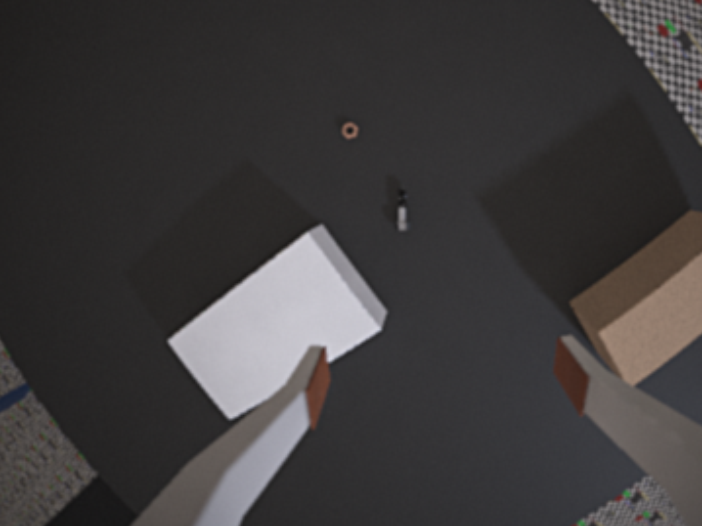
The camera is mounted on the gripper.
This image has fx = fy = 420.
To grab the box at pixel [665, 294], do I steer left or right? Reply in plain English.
The box at pixel [665, 294] lies to the gripper's right.
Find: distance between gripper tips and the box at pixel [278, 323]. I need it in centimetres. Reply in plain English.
The box at pixel [278, 323] lies roughly 18 cm from the fingertips.
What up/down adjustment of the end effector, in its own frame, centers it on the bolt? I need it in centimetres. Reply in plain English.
In the wrist view, the vertical jog that puts the tool tip in line with the bolt is 2 cm up.
